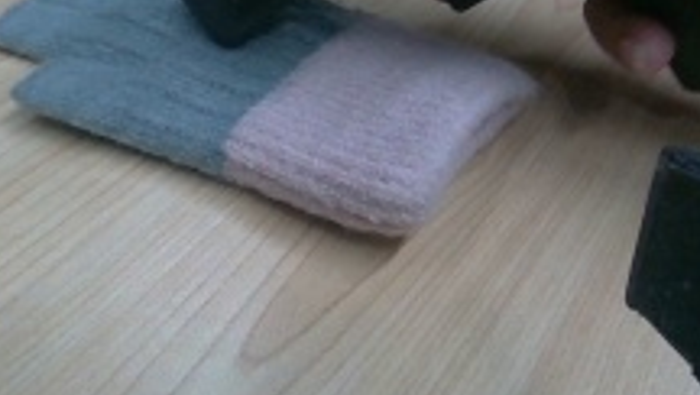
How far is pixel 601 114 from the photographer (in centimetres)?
22.2

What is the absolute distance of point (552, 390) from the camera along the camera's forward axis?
15.1 centimetres

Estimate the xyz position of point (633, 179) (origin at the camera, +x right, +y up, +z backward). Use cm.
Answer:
(7.4, 0.5, -20.2)

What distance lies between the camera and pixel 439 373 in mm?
149

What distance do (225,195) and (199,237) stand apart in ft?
0.053

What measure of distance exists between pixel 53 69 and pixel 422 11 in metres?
0.133

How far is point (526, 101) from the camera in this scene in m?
0.222

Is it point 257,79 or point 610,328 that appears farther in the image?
point 257,79

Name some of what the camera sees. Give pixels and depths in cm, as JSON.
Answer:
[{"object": "pink cuff", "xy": [371, 127], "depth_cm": 17.5}]

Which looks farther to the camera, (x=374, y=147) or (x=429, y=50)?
(x=429, y=50)

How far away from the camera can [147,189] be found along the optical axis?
0.175 meters

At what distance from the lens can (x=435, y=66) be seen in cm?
19.7

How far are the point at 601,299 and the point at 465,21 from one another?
0.122 meters

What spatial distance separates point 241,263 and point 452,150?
0.056 metres

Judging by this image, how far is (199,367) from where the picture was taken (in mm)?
141

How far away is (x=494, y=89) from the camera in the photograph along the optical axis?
193 millimetres

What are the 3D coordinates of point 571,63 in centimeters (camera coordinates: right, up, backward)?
(7.1, 4.5, -24.3)

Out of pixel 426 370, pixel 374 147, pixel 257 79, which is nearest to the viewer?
pixel 426 370
